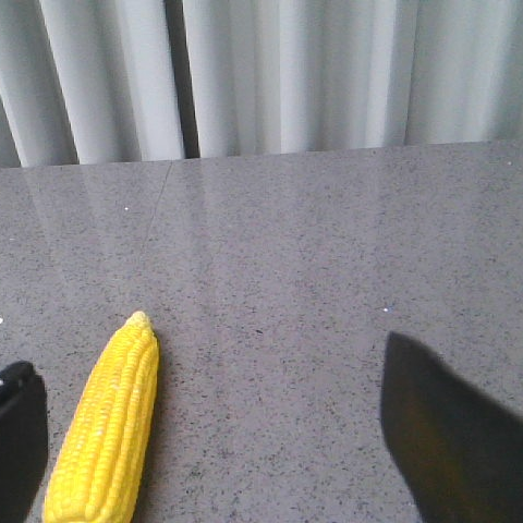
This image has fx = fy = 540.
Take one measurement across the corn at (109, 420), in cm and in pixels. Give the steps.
Real size ~ 4.8 cm
Endpoints: (75, 413), (150, 429)
Size in the image = sqrt((150 - 75)**2 + (429 - 413)**2) = 77 px
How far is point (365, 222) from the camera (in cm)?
56.3
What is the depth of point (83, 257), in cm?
55.8
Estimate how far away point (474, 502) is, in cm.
8.2
